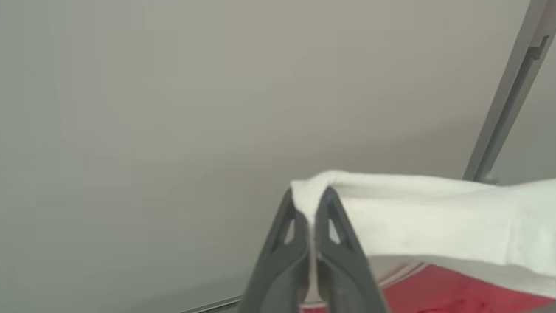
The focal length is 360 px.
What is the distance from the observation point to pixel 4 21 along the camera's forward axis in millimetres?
248

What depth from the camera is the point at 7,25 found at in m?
0.249

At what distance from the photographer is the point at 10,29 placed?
9.87 inches

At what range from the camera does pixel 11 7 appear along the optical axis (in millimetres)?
244

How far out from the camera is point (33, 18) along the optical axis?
250mm

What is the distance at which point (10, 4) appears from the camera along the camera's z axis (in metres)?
0.242
